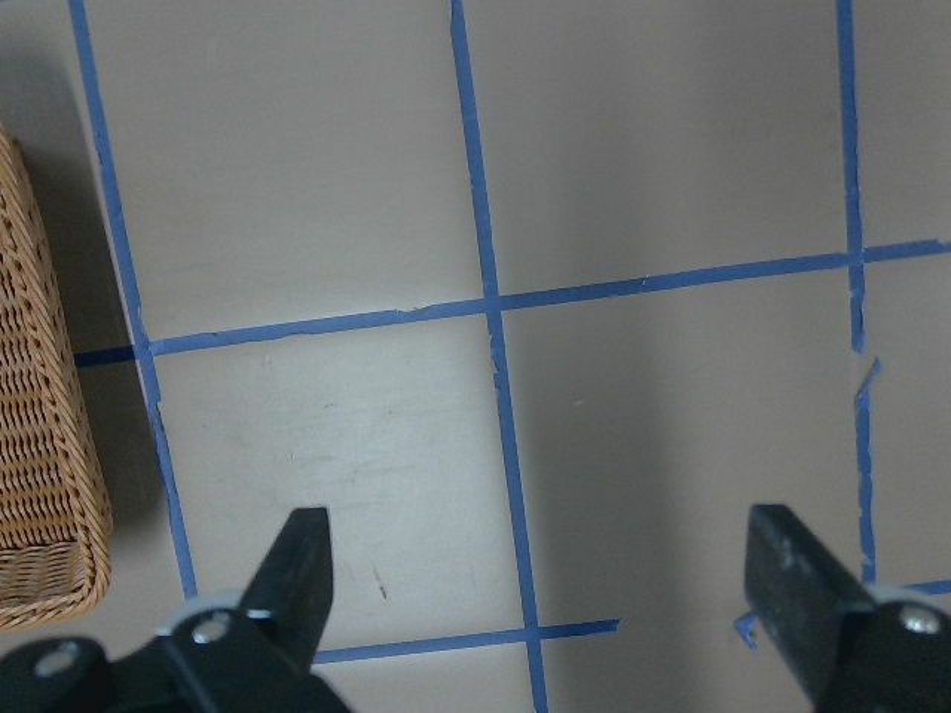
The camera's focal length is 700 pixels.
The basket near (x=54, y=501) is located 43.4 centimetres from the end effector's fingertips.
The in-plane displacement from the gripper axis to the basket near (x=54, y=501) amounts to 30.8 centimetres to the left and 12.1 centimetres down.
